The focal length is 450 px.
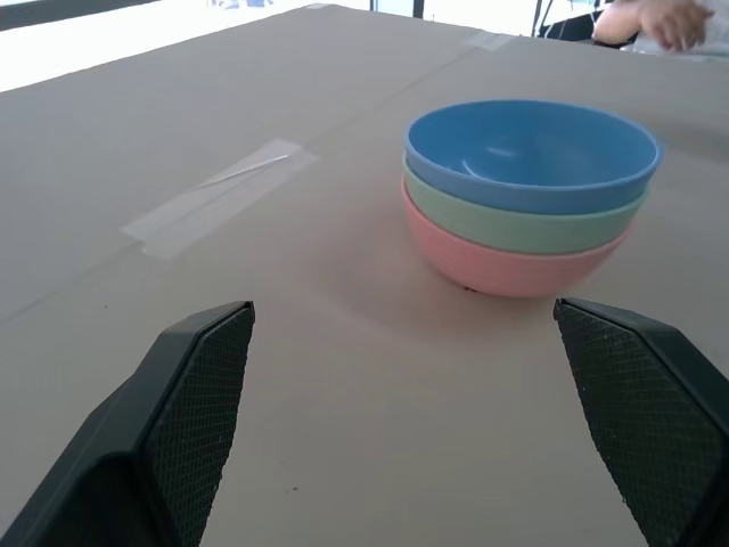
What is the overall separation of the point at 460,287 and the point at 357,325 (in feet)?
0.224

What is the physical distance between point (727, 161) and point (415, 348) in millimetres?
363

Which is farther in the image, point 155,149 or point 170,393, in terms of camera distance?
point 155,149

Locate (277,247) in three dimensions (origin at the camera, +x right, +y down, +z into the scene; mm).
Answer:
(-59, -19, 305)

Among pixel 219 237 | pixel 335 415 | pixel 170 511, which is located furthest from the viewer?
pixel 219 237

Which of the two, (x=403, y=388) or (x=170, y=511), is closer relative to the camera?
(x=170, y=511)

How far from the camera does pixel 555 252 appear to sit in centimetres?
22.0

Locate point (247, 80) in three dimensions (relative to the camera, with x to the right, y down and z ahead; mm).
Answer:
(-145, -243, 554)

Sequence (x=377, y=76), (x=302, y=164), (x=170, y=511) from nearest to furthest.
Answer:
(x=170, y=511), (x=302, y=164), (x=377, y=76)

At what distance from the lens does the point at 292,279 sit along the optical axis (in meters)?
0.281

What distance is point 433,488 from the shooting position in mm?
185

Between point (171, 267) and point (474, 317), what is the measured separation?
0.194 m

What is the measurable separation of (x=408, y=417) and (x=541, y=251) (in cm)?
10.3

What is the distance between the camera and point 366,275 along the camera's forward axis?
0.929 ft

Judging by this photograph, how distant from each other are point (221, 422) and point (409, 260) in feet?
0.725

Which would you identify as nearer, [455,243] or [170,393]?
[170,393]

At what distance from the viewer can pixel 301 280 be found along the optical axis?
280mm

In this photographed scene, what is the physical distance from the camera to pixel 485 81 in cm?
55.1

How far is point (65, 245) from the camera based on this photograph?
311mm

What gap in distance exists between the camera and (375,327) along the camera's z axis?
251 mm

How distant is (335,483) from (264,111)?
407 millimetres

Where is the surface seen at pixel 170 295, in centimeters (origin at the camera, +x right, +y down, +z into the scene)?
(-11.8, 1.2, 27.2)

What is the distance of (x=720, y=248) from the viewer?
0.296m
